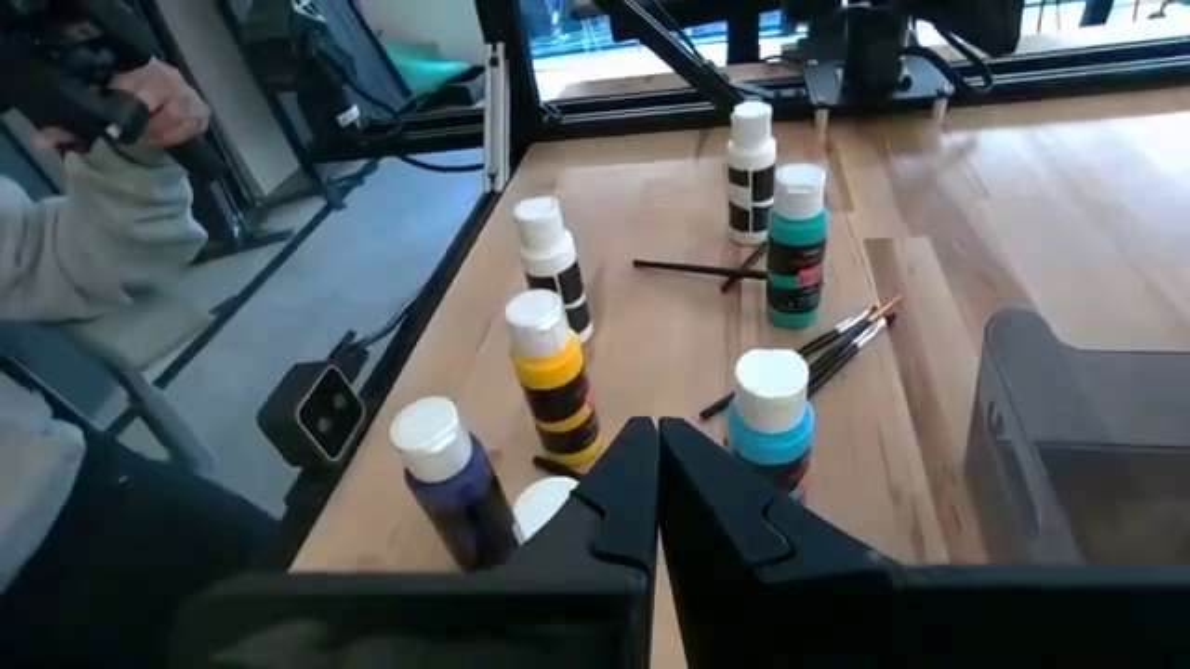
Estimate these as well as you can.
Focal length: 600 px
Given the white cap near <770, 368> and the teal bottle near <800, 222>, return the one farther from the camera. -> teal bottle
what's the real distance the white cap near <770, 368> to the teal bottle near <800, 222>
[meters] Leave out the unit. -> 0.142
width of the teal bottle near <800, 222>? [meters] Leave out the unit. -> 0.032
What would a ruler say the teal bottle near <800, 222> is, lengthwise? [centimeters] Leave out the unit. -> 10.2
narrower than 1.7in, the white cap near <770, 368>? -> Yes
